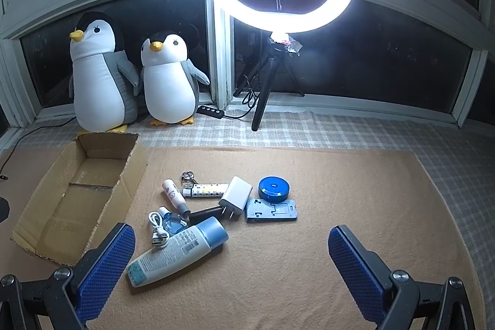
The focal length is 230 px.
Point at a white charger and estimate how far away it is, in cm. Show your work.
Position in the image: (236, 193)
Endpoints: (224, 192), (246, 204)
Size in pixels = sqrt((246 - 224)**2 + (204 - 192)**2) = 25 px
Physical size ~ 3.7 cm
Depth = focal length * physical size / size in pixels = 230 * 3.7 / 25 = 34.0 cm
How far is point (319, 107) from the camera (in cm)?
57.7
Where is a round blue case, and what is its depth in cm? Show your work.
Position in the image: (273, 189)
Endpoints: (258, 190), (289, 190)
Size in pixels = 289 - 258 = 31 px
Physical size ~ 5.0 cm
Depth = focal length * physical size / size in pixels = 230 * 5.0 / 31 = 37.1 cm
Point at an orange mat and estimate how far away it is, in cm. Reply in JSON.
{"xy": [267, 292], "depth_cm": 25.1}
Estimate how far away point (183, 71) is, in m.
0.456
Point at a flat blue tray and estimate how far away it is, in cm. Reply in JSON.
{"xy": [271, 210], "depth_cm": 33.8}
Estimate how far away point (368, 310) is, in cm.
6.1
